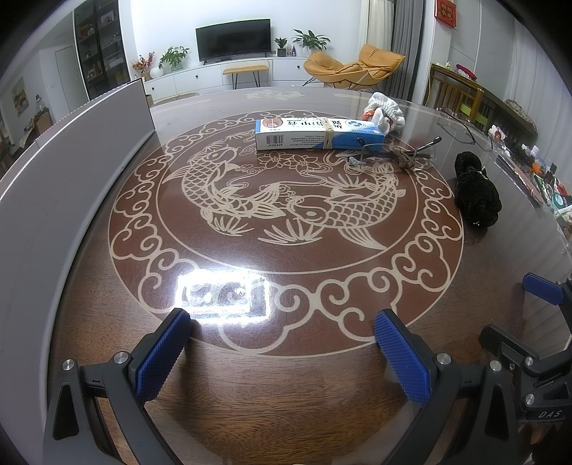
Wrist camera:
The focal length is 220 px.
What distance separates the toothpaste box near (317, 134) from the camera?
approx. 0.204 m
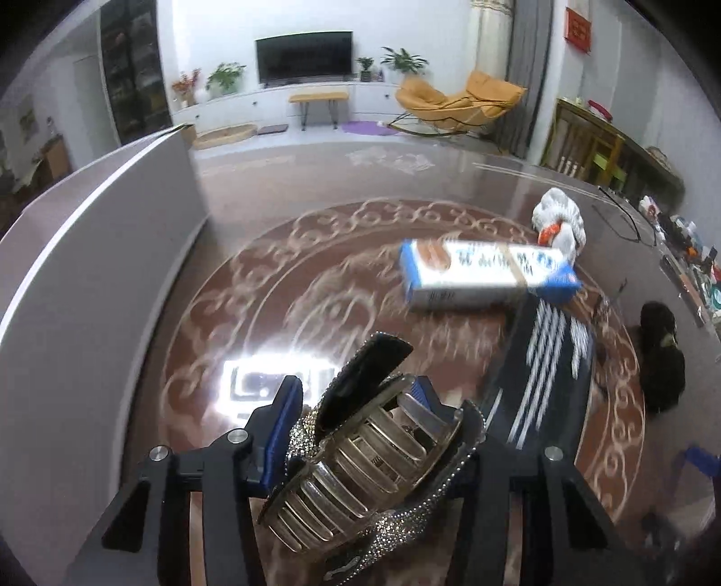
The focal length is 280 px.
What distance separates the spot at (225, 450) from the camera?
approx. 0.070 m
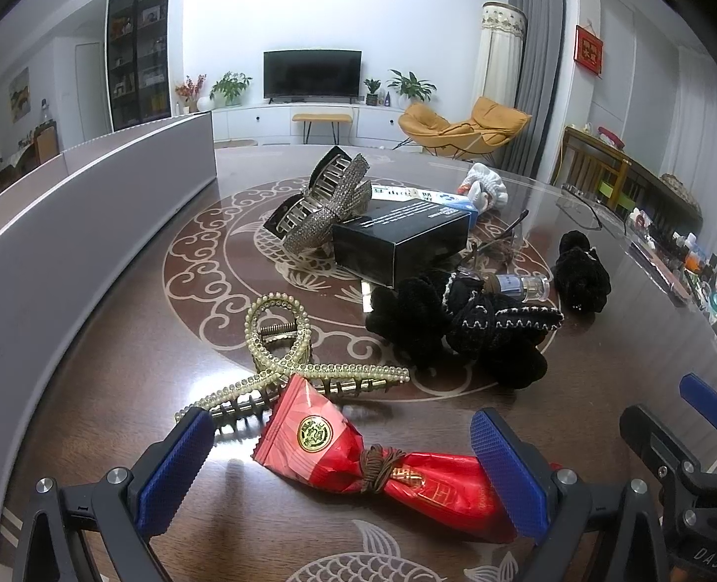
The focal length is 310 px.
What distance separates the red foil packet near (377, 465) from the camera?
approx. 0.096 m
